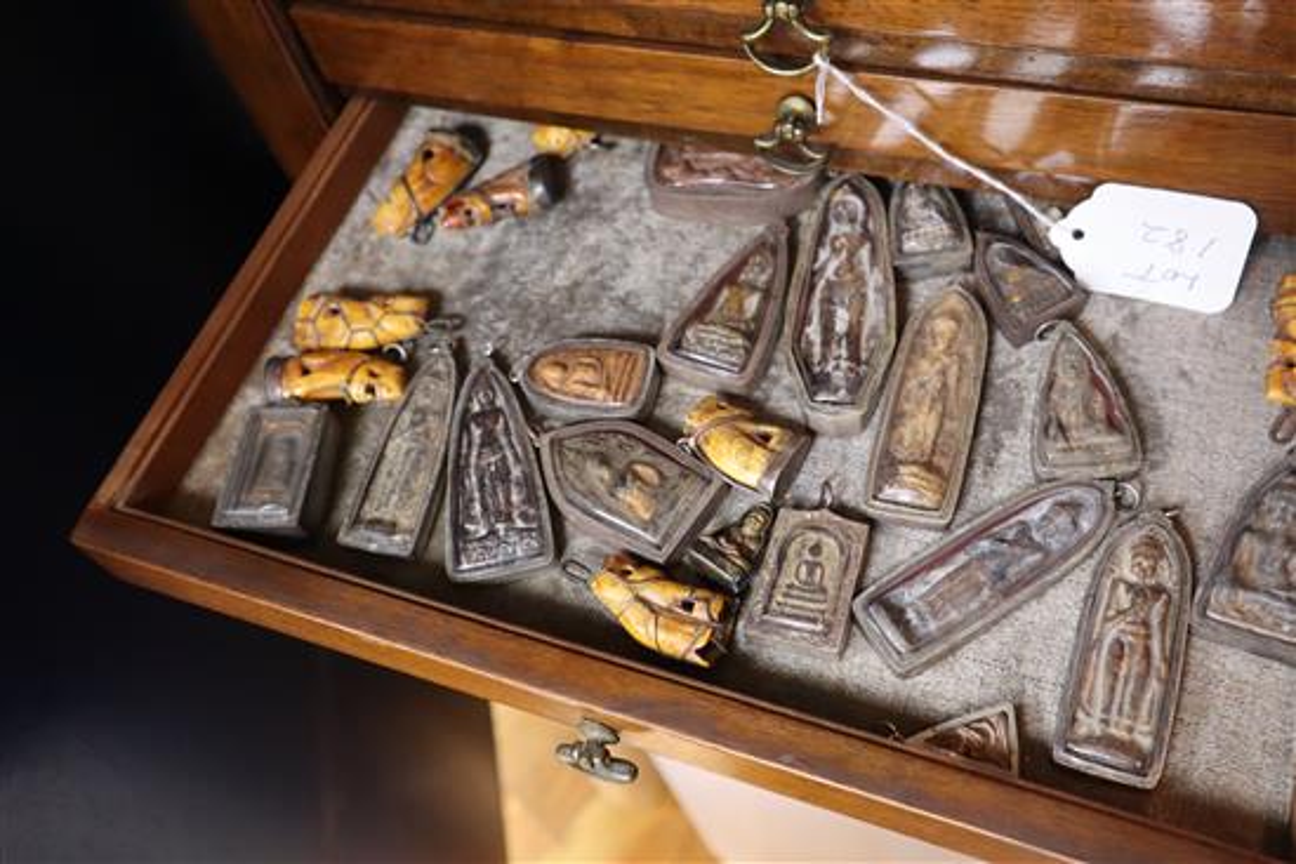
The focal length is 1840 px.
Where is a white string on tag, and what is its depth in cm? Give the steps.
Pixel: (915, 135)
Edges: (816, 64), (1056, 222)
Size in the image = √((1056 − 816)² + (222 − 64)²) = 287 px
Real size ≈ 7.1 cm
Depth = focal length × real size ÷ size in the image = 1840 × 7.1 ÷ 287 = 45.5 cm
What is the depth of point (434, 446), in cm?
49.4
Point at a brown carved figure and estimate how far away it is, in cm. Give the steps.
Pixel: (1127, 658)
Edges: (1113, 756), (1148, 537)
Size in the image = √((1148 − 1113)² + (756 − 537)²) = 222 px
Real size ≈ 5.2 cm
Depth = focal length × real size ÷ size in the image = 1840 × 5.2 ÷ 222 = 43.1 cm
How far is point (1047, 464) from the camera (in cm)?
45.5
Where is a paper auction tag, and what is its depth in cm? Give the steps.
Pixel: (1158, 246)
Edges: (1049, 234), (1245, 255)
Size in the image = √((1245 − 1049)² + (255 − 234)²) = 197 px
Real size ≈ 4.9 cm
Depth = focal length × real size ÷ size in the image = 1840 × 4.9 ÷ 197 = 45.8 cm
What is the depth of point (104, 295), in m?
0.531
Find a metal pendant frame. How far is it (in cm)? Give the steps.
Pixel: (1092, 643)
Edges: (1103, 778), (1153, 512)
Size in the image = √((1153 − 1103)² + (778 − 512)²) = 271 px
Real size ≈ 6.4 cm
Depth = focal length × real size ÷ size in the image = 1840 × 6.4 ÷ 271 = 43.5 cm
